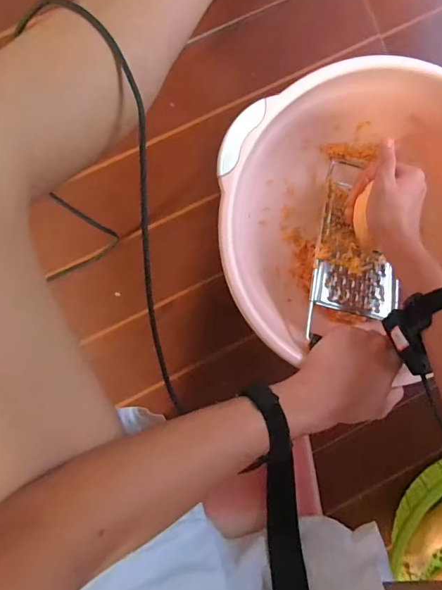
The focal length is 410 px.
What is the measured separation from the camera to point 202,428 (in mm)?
341

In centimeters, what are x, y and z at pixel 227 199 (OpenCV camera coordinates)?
(0.8, -10.0, 41.7)

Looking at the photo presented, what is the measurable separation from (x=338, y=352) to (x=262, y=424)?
11.5 cm

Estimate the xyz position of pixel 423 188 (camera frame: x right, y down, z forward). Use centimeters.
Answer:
(23.7, -12.5, 44.7)

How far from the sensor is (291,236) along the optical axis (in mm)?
566

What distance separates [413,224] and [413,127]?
159 millimetres

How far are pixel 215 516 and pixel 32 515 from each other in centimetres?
22.7

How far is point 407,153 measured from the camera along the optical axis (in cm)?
54.3

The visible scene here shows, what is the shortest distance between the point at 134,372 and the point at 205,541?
0.830 feet

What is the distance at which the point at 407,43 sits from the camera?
1.757 ft

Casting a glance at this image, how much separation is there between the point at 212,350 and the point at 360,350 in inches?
8.92

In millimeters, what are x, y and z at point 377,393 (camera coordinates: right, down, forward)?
(164, 99, 431)

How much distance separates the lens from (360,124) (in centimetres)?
52.9

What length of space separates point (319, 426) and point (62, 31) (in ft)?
1.327

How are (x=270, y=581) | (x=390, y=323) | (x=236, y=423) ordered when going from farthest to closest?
(x=390, y=323)
(x=270, y=581)
(x=236, y=423)

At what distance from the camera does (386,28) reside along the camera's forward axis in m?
0.532

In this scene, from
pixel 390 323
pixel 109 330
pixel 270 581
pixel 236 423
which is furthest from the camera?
pixel 109 330

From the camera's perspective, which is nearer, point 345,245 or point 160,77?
point 160,77

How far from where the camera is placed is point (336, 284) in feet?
1.621

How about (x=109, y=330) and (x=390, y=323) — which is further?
(x=109, y=330)

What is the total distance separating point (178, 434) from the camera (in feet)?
1.097

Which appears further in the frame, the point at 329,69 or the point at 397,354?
the point at 397,354

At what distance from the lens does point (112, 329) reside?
1.892ft
